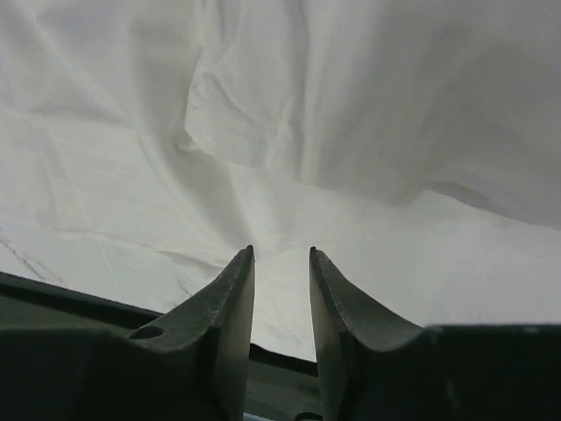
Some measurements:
1. Can you tell how far pixel 304,219 is from the camera?
[A] 0.773 metres [B] 0.197 metres [C] 0.390 metres
[B] 0.197 metres
2. Can you tell how far pixel 98,293 is from the camera?
[A] 0.143 metres [B] 0.065 metres [C] 0.313 metres
[C] 0.313 metres
3. Can you tell how far pixel 412,200 is from the camera?
[A] 0.334 metres [B] 0.175 metres
[B] 0.175 metres
4. Can you tell how far pixel 554,99 is from the camera?
[A] 0.132 metres [B] 0.232 metres
[A] 0.132 metres
